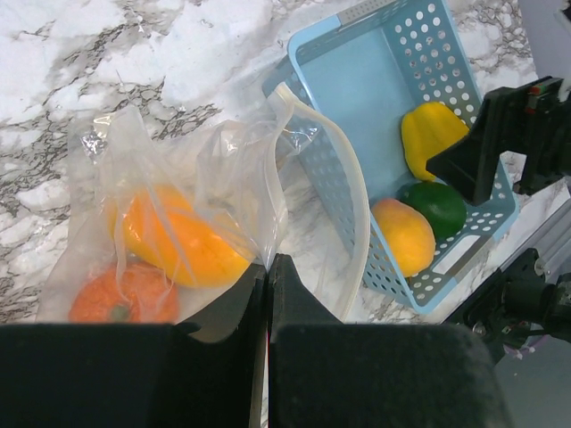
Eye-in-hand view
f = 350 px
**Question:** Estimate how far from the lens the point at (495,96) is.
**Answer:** roughly 26 centimeters

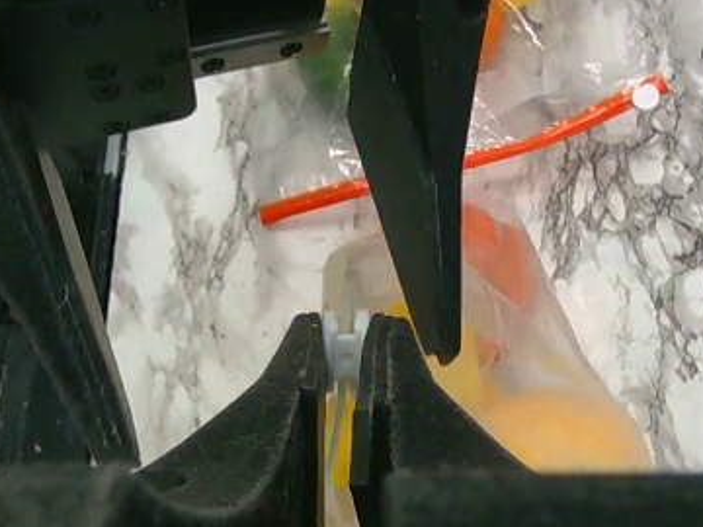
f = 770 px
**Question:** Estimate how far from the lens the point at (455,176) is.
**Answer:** roughly 15 centimeters

